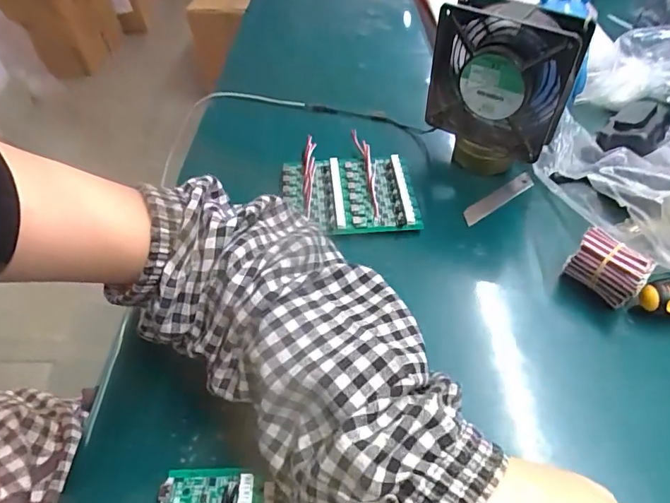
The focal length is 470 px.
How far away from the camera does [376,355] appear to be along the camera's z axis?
0.776 ft

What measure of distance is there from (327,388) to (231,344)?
0.218ft

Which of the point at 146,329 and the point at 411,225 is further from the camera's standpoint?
the point at 411,225

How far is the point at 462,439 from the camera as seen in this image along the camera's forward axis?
8.47 inches

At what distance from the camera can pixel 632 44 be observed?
514mm

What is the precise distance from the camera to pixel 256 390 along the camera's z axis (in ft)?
0.88

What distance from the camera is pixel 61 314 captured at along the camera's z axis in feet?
3.75

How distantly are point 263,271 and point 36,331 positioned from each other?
3.705 feet

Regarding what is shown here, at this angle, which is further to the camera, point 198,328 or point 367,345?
point 198,328

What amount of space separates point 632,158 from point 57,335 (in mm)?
1243

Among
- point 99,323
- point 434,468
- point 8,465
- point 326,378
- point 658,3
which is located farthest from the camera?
point 99,323

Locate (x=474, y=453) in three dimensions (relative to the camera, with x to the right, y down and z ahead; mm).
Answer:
(63, 92, 212)

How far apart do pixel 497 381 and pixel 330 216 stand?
19.9 centimetres

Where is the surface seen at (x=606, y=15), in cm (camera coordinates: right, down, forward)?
(40.2, -34.9, 69.0)

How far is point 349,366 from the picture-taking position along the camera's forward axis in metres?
0.23

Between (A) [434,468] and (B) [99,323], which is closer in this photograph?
(A) [434,468]

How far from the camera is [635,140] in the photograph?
1.409 feet

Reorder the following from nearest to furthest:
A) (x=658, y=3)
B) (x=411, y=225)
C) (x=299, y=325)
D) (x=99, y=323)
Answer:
1. (x=299, y=325)
2. (x=411, y=225)
3. (x=658, y=3)
4. (x=99, y=323)

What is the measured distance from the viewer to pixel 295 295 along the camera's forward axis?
27.1cm

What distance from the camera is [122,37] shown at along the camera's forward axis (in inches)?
87.95

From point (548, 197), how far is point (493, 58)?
0.15m

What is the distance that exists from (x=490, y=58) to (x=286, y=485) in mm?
361

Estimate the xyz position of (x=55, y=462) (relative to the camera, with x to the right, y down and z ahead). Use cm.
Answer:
(-19.3, 14.6, 32.6)
